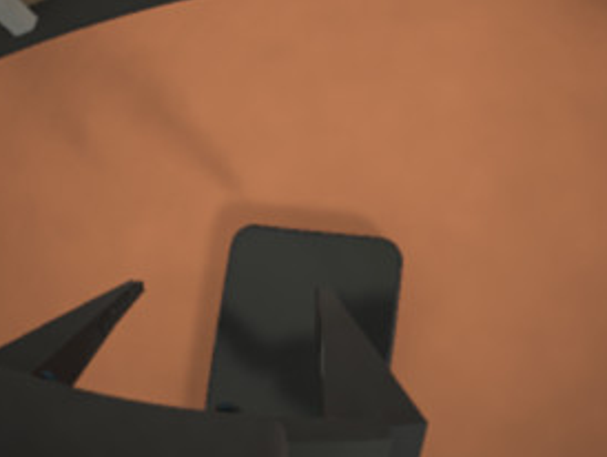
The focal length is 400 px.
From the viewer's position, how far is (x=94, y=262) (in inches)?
7.37

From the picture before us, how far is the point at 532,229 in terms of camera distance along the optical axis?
147 mm

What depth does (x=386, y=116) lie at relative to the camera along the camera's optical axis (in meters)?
0.171

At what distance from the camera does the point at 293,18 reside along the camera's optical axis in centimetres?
19.4

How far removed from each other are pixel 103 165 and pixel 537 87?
0.230m

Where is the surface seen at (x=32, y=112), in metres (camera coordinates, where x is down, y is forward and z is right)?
(-0.073, 0.226, -0.193)

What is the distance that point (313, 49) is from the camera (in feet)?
0.611

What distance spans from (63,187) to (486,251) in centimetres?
22.3

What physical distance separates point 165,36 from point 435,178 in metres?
0.178

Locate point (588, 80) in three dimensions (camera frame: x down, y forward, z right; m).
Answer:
(-0.067, 0.152, 0.143)

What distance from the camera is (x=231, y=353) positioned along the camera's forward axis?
0.155 meters

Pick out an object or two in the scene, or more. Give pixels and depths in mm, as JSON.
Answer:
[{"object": "phone", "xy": [282, 342], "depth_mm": 152}]

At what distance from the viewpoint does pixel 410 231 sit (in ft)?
0.520

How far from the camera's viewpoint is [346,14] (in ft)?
0.614
